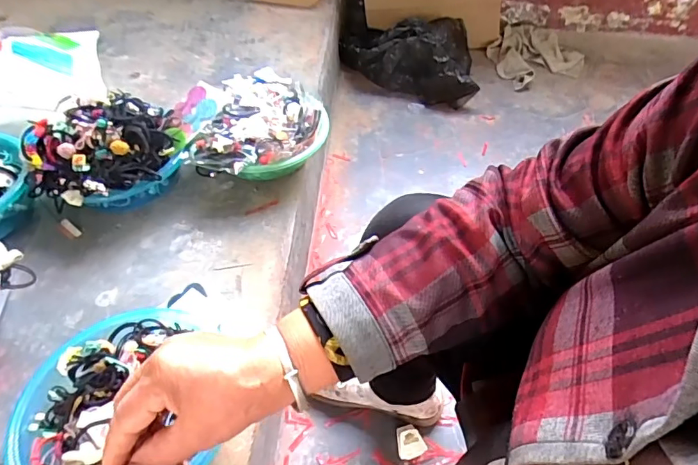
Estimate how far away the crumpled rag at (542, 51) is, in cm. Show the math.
Opposite edges: (487, 57), (584, 57)
True size: about 31.2 cm
Size in the image = 584 - 487 = 97 px
Focal length: about 470 px
Depth = focal length * true size / size in the image = 470 * 31.2 / 97 = 151.2 cm
